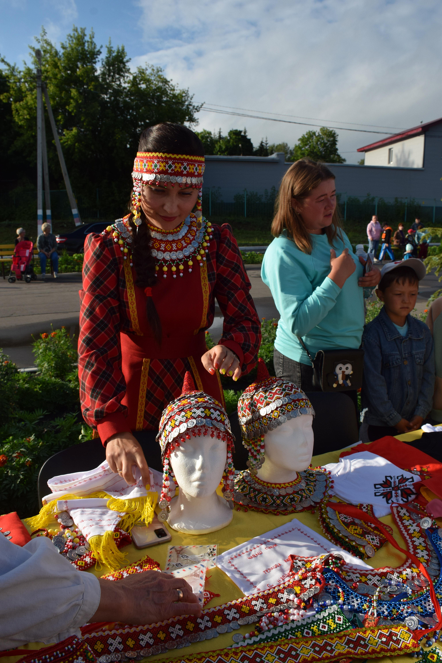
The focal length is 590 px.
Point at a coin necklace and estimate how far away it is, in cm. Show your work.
Pixel: (281, 492)
Edges: (233, 495), (330, 488)
Size in pixels = √((330 − 233)² + (495 − 488)²) = 97 px
Physical size ≈ 26.7 cm
Depth = focal length × physical size ÷ size in pixels = 590 × 26.7 ÷ 97 = 162.4 cm
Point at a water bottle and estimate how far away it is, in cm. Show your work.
Pixel: (365, 256)
Edges: (362, 244), (369, 298)
Size in pixels = √((369 − 362)² + (298 − 244)²) = 54 px
Physical size ≈ 21.0 cm
Depth = focal length × physical size ÷ size in pixels = 590 × 21.0 ÷ 54 = 229.4 cm
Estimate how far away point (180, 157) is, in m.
1.529
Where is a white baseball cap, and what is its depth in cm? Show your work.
Pixel: (406, 264)
Edges: (383, 266), (426, 268)
Size in pixels = √((426 − 383)² + (268 − 266)²) = 43 px
Physical size ≈ 17.2 cm
Depth = focal length × physical size ÷ size in pixels = 590 × 17.2 ÷ 43 = 236.0 cm
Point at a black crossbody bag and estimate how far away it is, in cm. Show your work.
Pixel: (336, 368)
Edges: (308, 358), (361, 375)
Size in pixels = √((361 − 308)² + (375 − 358)²) = 56 px
Physical size ≈ 20.0 cm
Depth = focal length × physical size ÷ size in pixels = 590 × 20.0 ÷ 56 = 210.7 cm
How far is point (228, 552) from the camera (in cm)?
147.3
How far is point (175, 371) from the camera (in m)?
1.699
